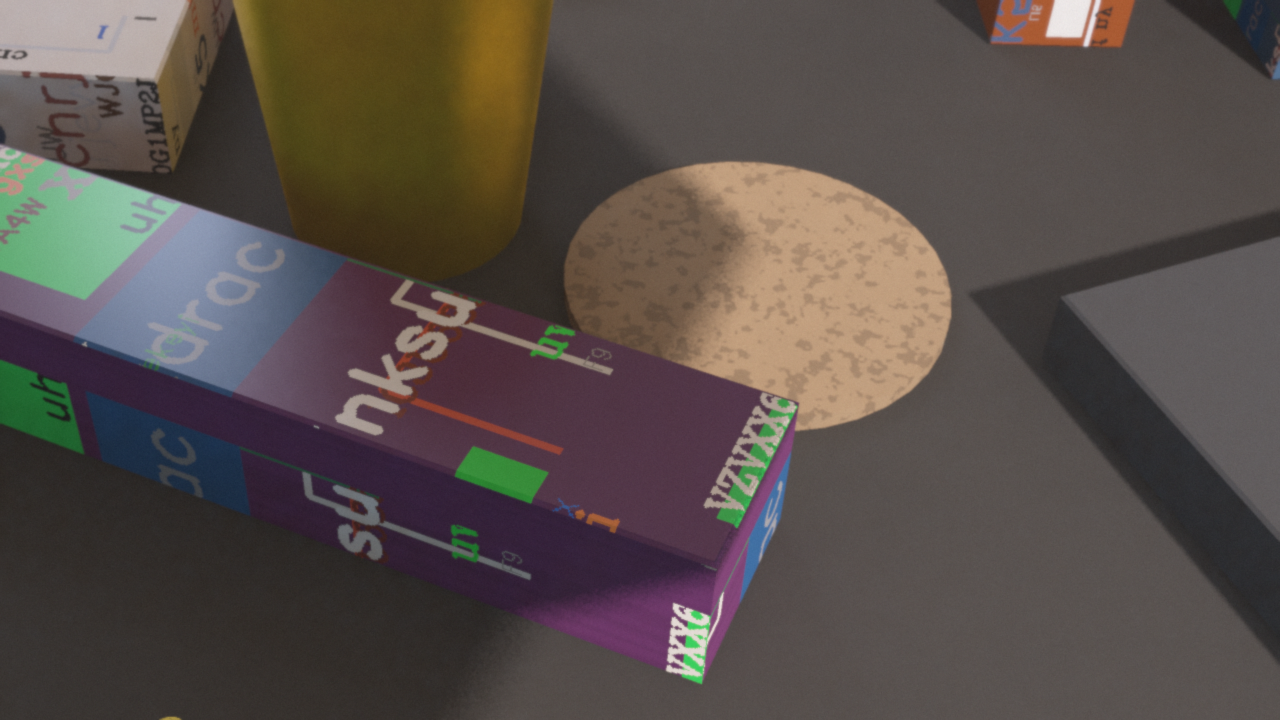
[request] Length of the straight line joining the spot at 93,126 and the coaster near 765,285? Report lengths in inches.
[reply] 6.5 inches.
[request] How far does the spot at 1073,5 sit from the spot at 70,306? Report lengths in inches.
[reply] 11.1 inches.
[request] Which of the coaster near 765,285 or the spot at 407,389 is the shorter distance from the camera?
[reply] The spot at 407,389.
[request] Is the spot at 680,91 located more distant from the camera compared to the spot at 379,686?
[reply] Yes.
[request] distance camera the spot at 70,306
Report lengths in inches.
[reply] 12.8 inches.
